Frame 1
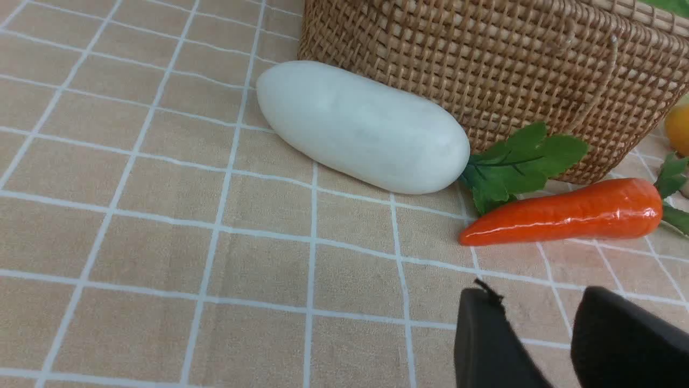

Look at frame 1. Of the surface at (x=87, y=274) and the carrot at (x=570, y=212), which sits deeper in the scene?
the carrot at (x=570, y=212)

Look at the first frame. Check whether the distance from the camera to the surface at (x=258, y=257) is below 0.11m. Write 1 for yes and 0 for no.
0

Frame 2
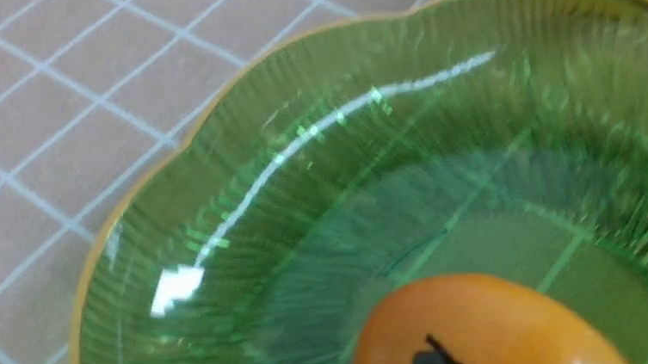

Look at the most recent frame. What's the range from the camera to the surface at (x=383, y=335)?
0.169m

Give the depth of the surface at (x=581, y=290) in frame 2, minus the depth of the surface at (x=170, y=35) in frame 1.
-0.090m

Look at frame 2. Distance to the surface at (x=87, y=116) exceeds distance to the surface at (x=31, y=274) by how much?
0.055m

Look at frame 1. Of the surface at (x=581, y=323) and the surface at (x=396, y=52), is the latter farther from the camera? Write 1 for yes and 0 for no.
1

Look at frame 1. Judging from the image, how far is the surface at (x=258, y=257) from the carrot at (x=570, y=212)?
0.188m

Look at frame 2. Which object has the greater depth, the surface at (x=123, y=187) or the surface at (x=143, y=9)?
the surface at (x=143, y=9)

